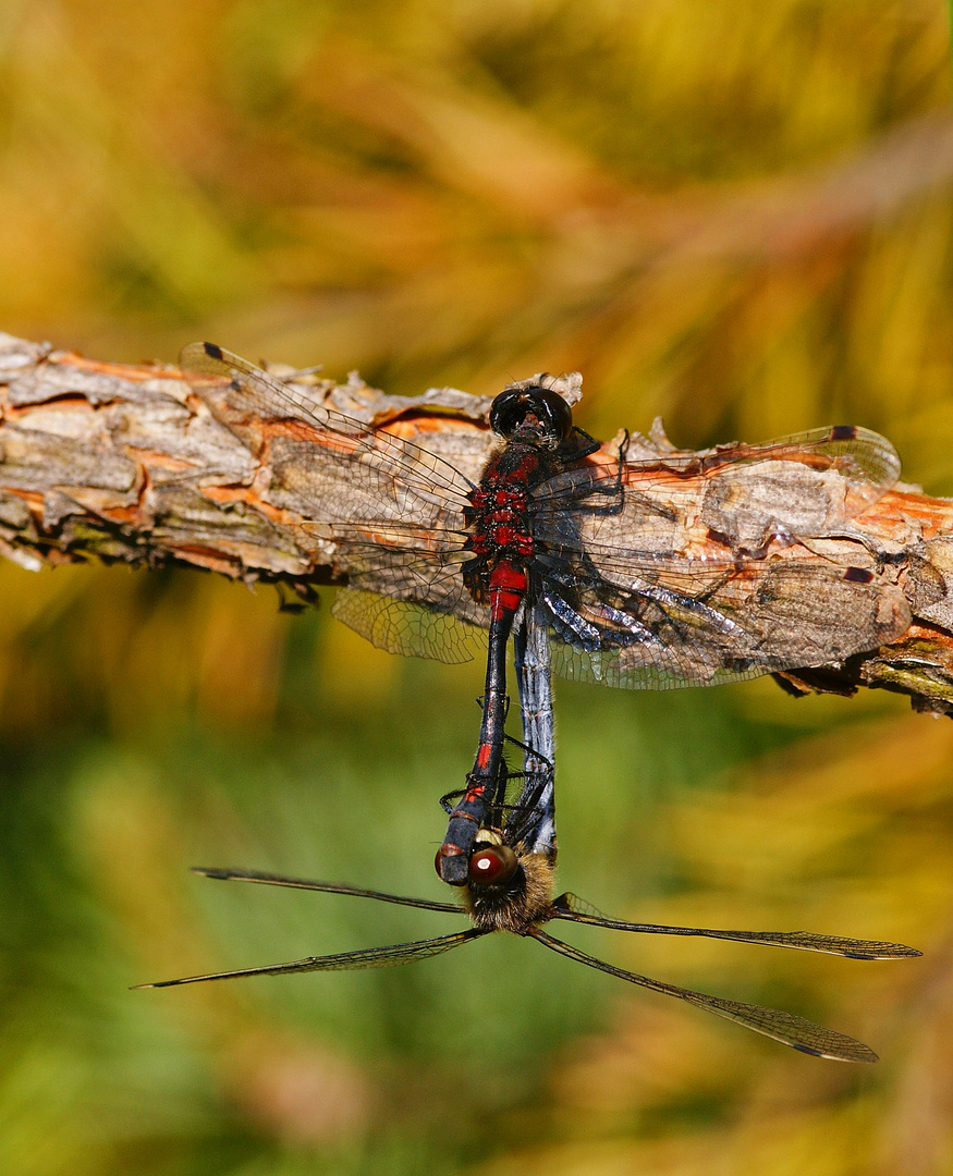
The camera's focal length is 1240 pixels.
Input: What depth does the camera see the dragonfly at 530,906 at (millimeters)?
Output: I'd estimate 89 millimeters.
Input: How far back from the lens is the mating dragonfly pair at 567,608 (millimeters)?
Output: It's roughly 98 millimeters from the lens.
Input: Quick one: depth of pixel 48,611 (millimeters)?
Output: It's about 105 millimeters away.
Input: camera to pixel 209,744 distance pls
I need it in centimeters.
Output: That's 11.3 centimeters.
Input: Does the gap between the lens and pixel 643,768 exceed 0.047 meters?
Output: yes
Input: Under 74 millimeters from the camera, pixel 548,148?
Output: no
